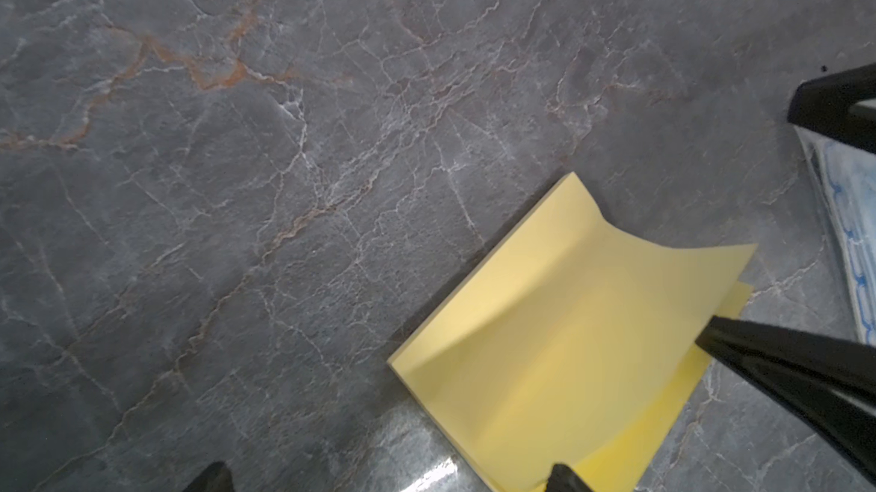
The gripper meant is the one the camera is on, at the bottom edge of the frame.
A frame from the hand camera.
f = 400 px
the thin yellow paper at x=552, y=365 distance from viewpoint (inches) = 5.5
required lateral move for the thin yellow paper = right
